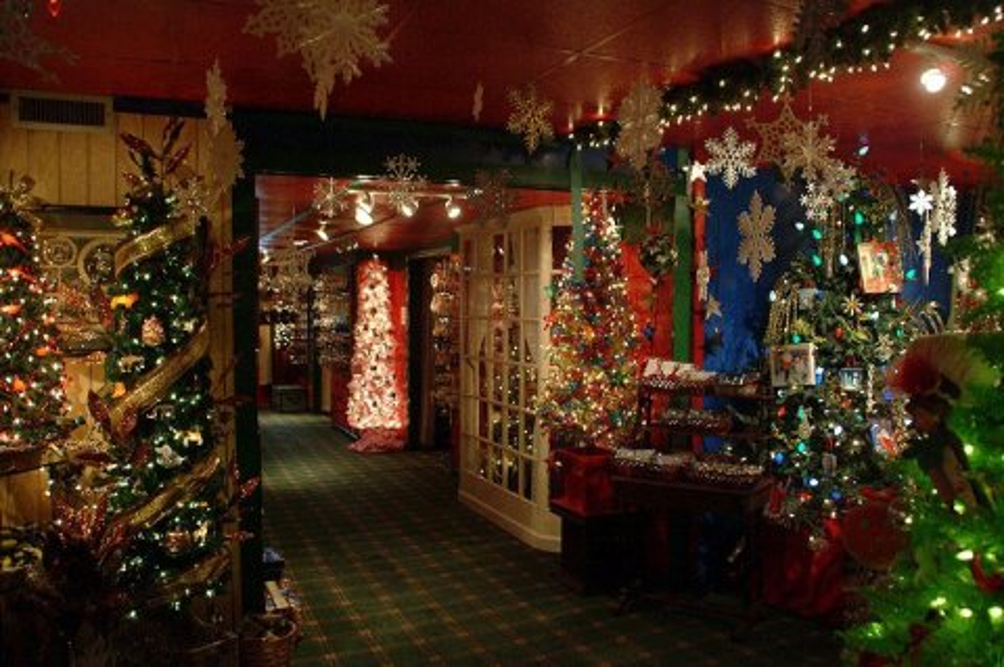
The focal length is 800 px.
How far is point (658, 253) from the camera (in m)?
4.758
